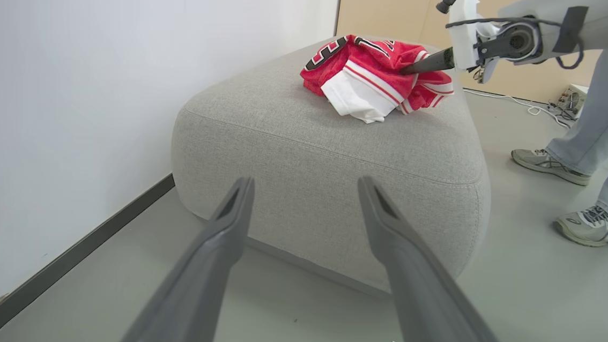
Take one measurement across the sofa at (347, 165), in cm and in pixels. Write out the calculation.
Real size ≈ 49.4 cm
Edges: (183, 106), (488, 217)
Apparent size = sqrt((488 - 183)^2 + (217 - 106)^2) = 325 px
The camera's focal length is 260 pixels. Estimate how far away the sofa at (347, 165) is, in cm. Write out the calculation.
Depth = focal length * real size / apparent size = 260 * 49.4 / 325 = 39.5 cm
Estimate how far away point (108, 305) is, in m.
0.446
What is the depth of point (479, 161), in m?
0.366
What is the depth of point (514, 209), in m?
0.760
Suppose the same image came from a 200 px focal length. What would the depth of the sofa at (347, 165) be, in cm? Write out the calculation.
Depth = focal length * real size / apparent size = 200 * 49.4 / 325 = 30.4 cm
